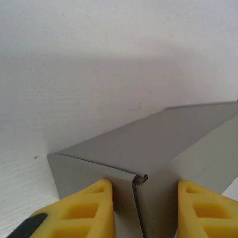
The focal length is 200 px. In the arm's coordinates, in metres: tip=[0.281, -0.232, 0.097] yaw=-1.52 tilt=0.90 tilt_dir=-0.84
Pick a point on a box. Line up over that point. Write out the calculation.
Box: at (186, 144)
Spot straight below the gripper: (148, 191)
Error right in the picture ≈ 0.017 m
Error up in the picture ≈ 0.022 m
Picture right, in the arm's axes = (cos(yaw), sin(yaw)) = (cos(-1.52), sin(-1.52)) = (0.051, -0.999)
Picture up, in the arm's axes = (-sin(yaw), cos(yaw)) = (0.999, 0.051)
Move = error right · picture right + error up · picture up = 0.017 · (0.051, -0.999) + 0.022 · (0.999, 0.051) = (0.023, -0.016) m
Target = tip + move = (0.281, -0.232) + (0.023, -0.016) = (0.304, -0.248) m
Distance to move = √(0.023² + (-0.016)²) = 0.028 m
Lined up already (within 0.02 m)? 0.028 ≥ 0.02, so no
